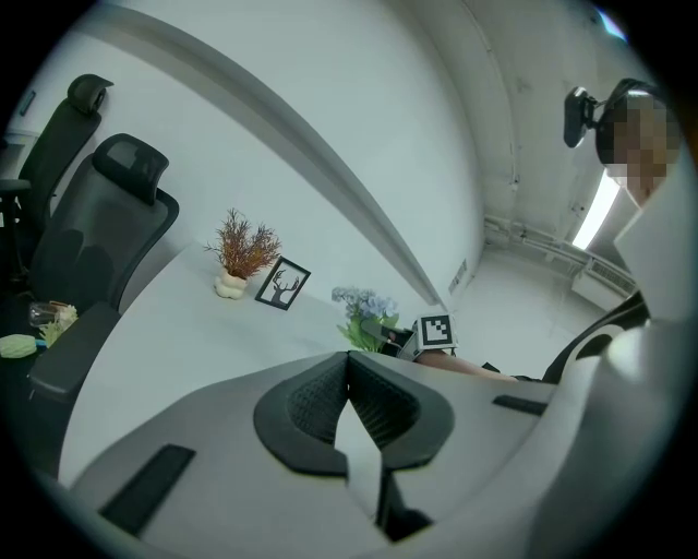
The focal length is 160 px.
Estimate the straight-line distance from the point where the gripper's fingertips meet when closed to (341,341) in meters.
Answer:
0.700

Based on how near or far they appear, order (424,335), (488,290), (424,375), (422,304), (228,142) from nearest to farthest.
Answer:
(424,375)
(424,335)
(228,142)
(422,304)
(488,290)

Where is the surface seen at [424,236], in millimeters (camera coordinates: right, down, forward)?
(680, -337, 1321)

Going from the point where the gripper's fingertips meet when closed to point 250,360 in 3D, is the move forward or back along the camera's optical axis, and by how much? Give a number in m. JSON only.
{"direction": "forward", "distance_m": 0.212}

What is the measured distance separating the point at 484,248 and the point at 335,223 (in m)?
3.278

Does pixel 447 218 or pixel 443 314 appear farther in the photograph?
pixel 447 218

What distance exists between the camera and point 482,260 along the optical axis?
2.642 meters

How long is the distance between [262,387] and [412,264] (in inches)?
65.73

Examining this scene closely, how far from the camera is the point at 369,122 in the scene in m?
0.683

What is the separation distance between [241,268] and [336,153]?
66.1cm

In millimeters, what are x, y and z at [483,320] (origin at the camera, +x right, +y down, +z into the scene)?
(2344, 771, 2270)

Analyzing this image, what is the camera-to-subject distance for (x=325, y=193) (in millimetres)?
886

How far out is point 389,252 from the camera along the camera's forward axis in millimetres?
1382

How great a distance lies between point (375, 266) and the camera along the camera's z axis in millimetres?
1346

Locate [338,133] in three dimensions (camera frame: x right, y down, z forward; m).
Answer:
(-0.035, -0.675, 0.640)

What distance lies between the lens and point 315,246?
3.213ft

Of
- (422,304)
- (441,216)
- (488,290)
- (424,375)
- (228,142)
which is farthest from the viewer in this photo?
(488,290)

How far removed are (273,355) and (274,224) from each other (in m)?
0.654

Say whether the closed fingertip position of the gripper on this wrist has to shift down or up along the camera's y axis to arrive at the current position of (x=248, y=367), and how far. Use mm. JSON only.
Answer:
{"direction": "down", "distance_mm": 148}

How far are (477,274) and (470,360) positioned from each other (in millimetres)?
1562

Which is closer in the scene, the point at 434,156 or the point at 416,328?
the point at 416,328

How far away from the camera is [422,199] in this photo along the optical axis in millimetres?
1133

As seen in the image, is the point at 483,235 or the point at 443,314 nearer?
the point at 443,314

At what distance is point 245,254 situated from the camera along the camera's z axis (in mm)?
459

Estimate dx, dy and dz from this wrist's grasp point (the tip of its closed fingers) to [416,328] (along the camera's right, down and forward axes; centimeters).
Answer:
(12.2, 4.5, 17.3)

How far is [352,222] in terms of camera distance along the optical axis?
1.060m

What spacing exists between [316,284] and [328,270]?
0.410 feet
